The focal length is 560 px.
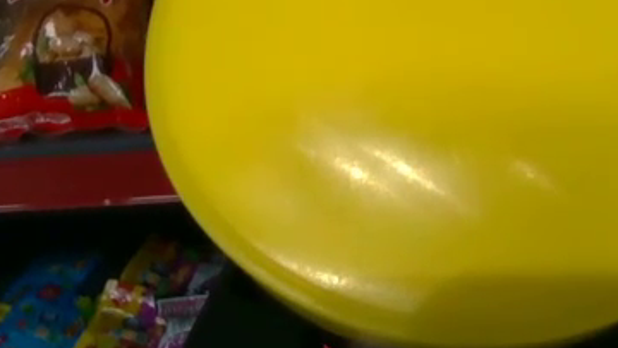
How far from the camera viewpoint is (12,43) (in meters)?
0.467

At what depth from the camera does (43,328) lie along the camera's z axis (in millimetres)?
823

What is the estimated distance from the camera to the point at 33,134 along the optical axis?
45.5 cm

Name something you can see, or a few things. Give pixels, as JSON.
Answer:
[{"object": "yellow-lidded can", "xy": [462, 93]}]

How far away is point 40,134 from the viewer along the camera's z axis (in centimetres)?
45.3

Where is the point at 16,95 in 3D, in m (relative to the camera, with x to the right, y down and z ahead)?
(-0.223, -0.061, 0.455)

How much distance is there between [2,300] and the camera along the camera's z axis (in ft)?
2.947

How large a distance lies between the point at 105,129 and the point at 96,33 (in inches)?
2.97

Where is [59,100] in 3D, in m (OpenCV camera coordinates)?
(-0.187, -0.056, 0.445)

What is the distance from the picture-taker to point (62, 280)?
2.859 ft

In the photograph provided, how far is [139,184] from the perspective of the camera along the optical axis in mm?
424

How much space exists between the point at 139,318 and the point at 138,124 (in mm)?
438

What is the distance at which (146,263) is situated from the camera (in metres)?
0.863
